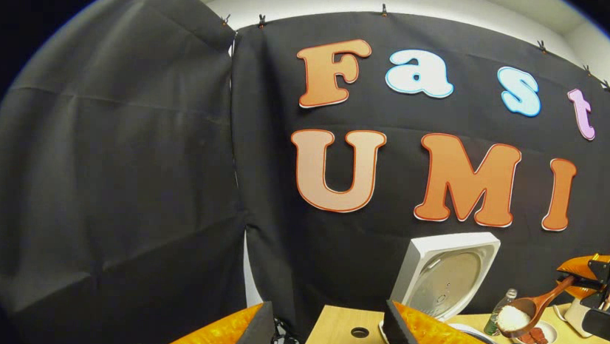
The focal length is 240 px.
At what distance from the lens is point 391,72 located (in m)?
0.733

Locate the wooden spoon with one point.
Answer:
(529, 308)

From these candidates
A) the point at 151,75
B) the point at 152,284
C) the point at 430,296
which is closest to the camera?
the point at 430,296

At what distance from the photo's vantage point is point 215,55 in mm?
822

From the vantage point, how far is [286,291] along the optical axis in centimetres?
93.3

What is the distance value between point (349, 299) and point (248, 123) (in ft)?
2.929

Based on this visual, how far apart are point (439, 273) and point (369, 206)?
432 mm

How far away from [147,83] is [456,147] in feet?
3.063

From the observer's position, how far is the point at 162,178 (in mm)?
542

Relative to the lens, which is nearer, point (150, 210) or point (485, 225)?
point (150, 210)

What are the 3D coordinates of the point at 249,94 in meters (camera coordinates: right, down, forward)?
(-0.233, -0.372, 0.923)

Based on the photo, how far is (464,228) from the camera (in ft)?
2.039

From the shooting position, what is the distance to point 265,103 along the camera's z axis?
92.3cm

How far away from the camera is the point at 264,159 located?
91.2 centimetres

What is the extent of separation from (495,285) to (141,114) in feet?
4.166

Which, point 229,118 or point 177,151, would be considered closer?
point 177,151

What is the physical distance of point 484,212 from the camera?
1.957 feet

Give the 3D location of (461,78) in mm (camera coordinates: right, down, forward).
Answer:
(531, -413, 649)
